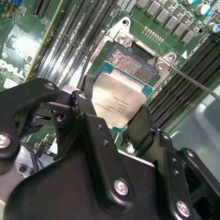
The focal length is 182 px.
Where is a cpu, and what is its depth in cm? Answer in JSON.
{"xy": [118, 102], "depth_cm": 14.4}
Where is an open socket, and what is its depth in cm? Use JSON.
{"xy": [133, 62], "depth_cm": 17.8}
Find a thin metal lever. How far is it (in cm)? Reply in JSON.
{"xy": [194, 82], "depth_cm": 18.3}
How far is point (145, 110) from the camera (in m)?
0.144
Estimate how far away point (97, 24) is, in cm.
16.2
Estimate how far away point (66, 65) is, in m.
0.181
